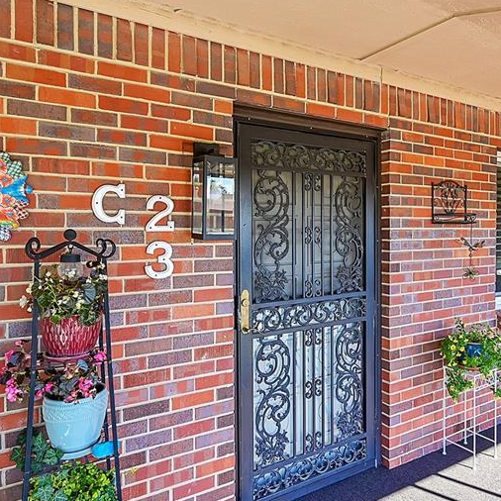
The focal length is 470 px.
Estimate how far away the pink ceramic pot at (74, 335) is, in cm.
170.9
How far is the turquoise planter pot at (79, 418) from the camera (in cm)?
171.3
